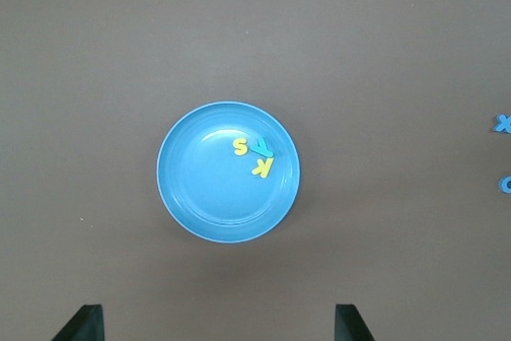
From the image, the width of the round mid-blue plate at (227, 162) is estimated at 19.7 centimeters.
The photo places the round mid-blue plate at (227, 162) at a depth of 55.9 centimeters.
